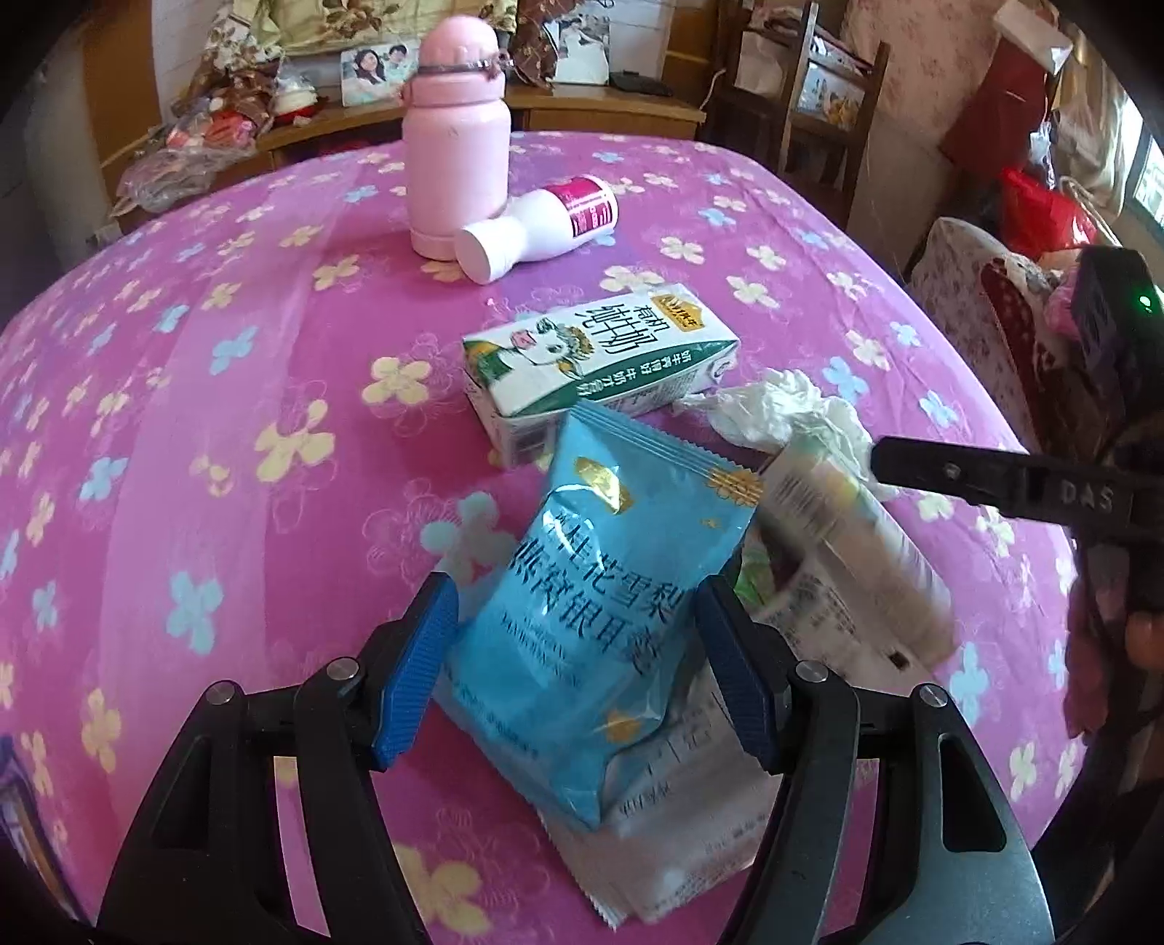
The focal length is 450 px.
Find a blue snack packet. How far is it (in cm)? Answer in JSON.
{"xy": [564, 671], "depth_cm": 10.7}
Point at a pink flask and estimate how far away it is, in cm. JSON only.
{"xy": [458, 116], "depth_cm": 18.6}
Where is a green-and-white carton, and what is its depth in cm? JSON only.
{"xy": [632, 352], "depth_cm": 17.6}
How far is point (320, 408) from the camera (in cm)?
19.3
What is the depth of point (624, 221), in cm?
32.8
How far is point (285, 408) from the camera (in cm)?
19.2
